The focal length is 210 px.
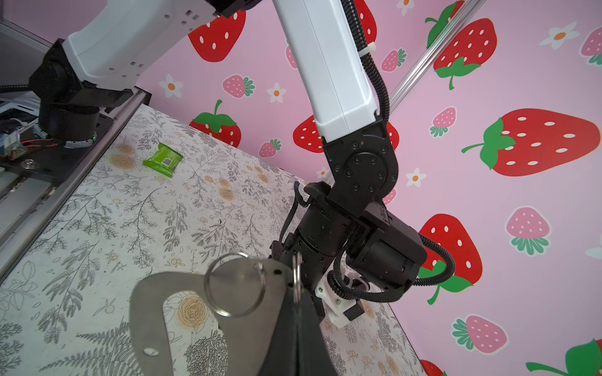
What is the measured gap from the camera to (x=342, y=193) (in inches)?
7.74

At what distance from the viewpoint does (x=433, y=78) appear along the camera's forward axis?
75.4 centimetres

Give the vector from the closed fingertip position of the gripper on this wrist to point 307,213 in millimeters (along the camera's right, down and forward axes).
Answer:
(12, -18, 145)

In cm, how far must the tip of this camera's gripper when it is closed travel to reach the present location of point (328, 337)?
37.0

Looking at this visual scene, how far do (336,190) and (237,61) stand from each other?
0.596m

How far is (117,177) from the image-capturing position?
361 millimetres

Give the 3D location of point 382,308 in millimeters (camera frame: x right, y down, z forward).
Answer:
(226, 313, 561)

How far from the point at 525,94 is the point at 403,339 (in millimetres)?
658

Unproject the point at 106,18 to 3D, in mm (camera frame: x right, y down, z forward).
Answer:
(-209, -168, 229)

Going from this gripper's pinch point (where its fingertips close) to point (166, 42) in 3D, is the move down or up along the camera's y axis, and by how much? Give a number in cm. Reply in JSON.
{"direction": "up", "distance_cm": 21.4}

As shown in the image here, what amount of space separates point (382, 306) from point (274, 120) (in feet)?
2.099

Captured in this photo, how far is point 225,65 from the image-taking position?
0.627 meters

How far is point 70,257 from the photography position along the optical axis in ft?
0.815

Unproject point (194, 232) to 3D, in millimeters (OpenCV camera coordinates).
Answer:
(-185, 82, 379)

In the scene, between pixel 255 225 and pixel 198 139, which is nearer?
pixel 255 225

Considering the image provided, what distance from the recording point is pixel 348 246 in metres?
0.233

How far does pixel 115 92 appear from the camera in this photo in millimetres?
309

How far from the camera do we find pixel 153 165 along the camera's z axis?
42.0cm

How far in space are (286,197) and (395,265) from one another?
483 mm

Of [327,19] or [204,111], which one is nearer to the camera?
[327,19]

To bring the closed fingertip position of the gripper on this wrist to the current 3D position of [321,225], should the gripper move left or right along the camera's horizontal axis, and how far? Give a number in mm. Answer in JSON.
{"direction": "right", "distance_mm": 27}

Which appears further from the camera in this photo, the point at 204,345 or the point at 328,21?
the point at 204,345

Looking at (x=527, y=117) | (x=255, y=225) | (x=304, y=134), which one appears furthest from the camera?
(x=304, y=134)

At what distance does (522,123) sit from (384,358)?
24.36 inches

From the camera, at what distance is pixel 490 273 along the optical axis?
48.6 centimetres

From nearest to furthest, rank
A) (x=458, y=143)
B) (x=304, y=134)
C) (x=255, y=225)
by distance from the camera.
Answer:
(x=255, y=225) < (x=458, y=143) < (x=304, y=134)

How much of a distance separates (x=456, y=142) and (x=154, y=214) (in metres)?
0.787
